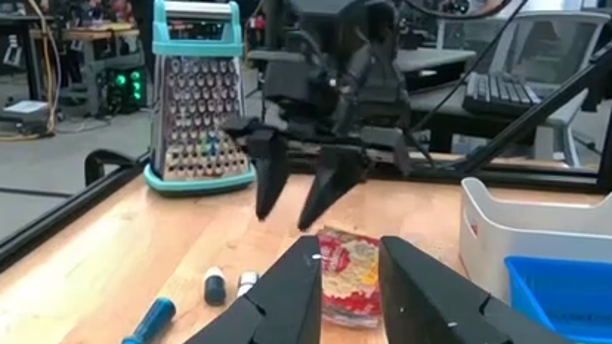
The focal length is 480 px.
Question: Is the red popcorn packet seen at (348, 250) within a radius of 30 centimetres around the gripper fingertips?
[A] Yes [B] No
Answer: B

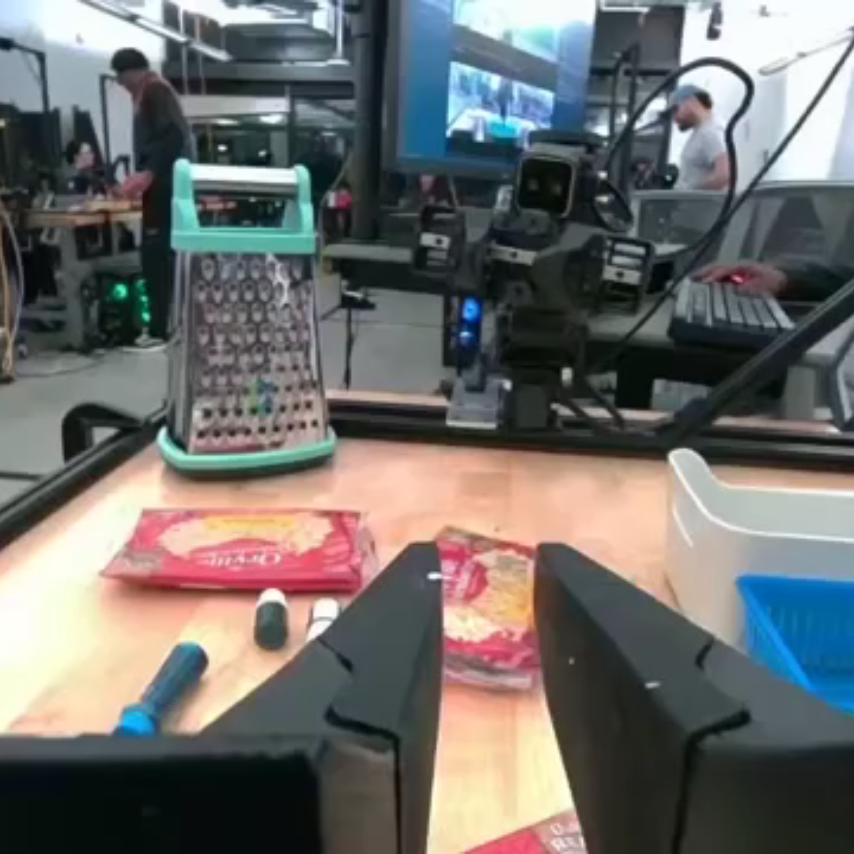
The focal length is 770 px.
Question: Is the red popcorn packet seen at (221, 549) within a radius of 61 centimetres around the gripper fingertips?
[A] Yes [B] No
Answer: A

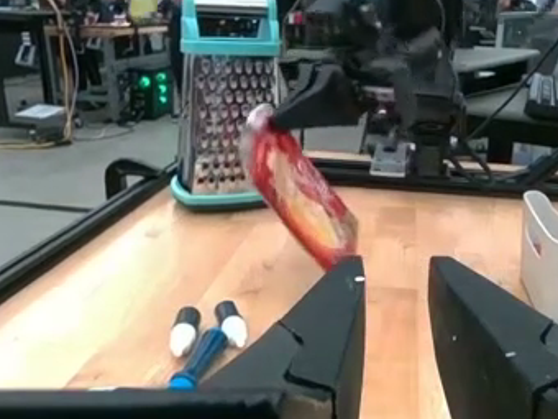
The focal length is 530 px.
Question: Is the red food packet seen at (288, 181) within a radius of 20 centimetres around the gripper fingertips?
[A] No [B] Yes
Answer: A

